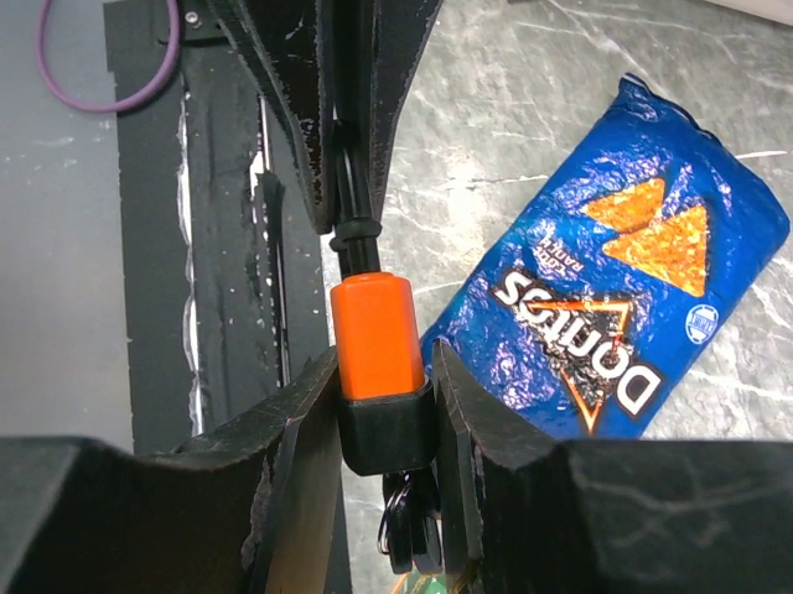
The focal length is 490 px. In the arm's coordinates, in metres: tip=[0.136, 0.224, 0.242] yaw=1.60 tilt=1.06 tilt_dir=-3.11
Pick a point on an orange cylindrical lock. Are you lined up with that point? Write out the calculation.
Orange cylindrical lock: at (376, 340)
Going straight down, the gripper lands at: (388, 354)
Gap right in the image ≈ -0.001 m
Gap up in the image ≈ 0.001 m
Image right, in the arm's axes = (cos(yaw), sin(yaw)) = (cos(1.60), sin(1.60)) = (-0.029, 1.000)
Image up, in the arm's axes = (-sin(yaw), cos(yaw)) = (-1.000, -0.029)
Move = gap right × image right + gap up × image up = -0.001 × (-0.029, 1.000) + 0.001 × (-1.000, -0.029) = (-0.001, -0.001) m
Target = tip + move = (0.136, 0.224) + (-0.001, -0.001) = (0.135, 0.223) m
Distance to move = √((-0.001)² + (-0.001)²) = 0.001 m
Lined up (within 0.02 m)? 0.001 < 0.02, so yes
